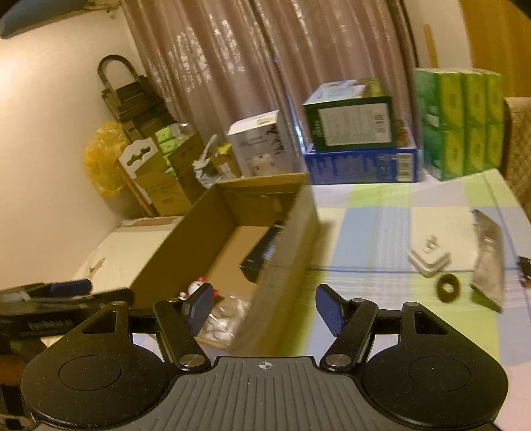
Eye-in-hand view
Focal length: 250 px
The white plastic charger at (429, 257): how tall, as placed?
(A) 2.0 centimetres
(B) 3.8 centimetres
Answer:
B
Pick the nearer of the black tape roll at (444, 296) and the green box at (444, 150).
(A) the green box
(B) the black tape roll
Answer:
B
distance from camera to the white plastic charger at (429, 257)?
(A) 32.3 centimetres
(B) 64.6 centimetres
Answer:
A
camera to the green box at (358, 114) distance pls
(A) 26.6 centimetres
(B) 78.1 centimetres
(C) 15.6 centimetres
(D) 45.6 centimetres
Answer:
D
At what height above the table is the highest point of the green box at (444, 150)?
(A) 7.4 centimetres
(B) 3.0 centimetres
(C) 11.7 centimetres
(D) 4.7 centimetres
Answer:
C
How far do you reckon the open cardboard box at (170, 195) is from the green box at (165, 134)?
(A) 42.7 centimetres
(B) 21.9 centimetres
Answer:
A
